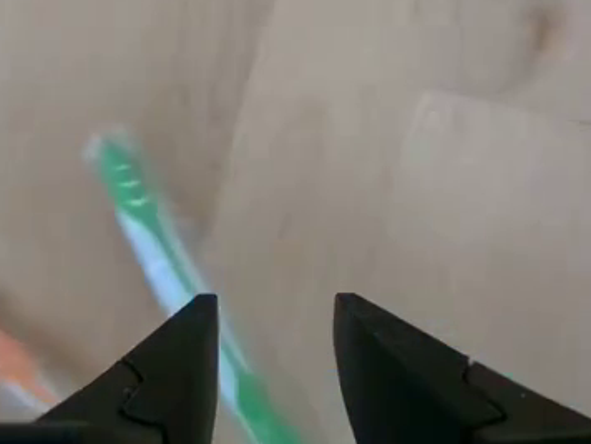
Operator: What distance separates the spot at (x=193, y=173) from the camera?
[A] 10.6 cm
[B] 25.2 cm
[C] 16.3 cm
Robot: C
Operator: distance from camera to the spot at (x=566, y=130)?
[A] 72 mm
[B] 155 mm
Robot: B
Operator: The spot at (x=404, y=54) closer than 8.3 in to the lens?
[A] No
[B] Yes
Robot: B
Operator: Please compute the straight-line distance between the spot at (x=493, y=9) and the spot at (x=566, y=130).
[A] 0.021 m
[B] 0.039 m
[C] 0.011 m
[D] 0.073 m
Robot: B
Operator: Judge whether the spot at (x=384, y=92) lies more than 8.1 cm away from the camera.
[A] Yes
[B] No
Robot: A
